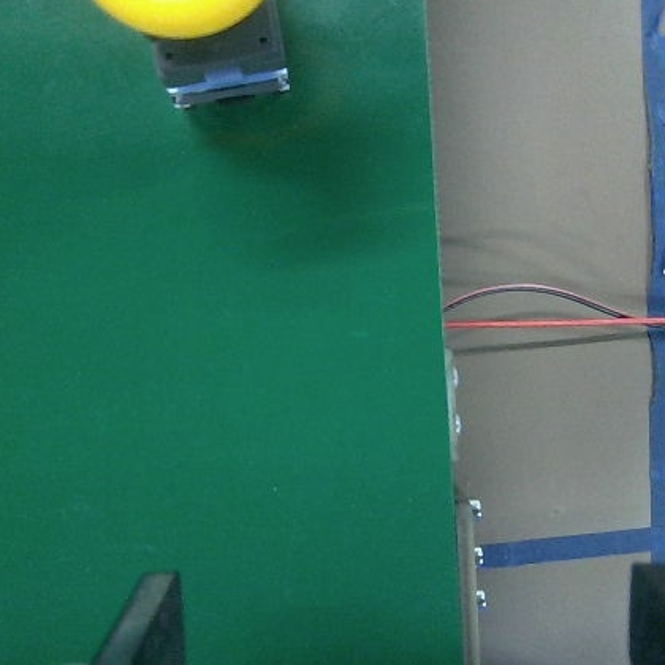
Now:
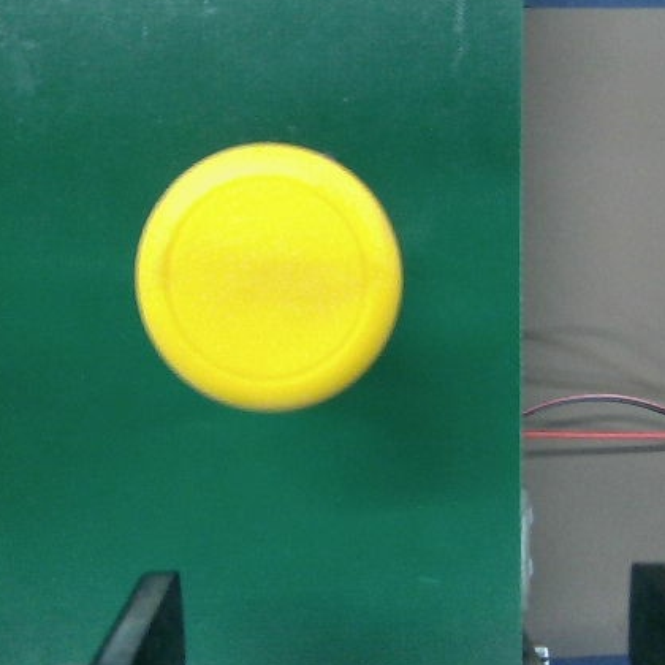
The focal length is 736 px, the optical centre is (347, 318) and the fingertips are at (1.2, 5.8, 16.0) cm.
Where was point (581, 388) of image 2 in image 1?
[503, 282]
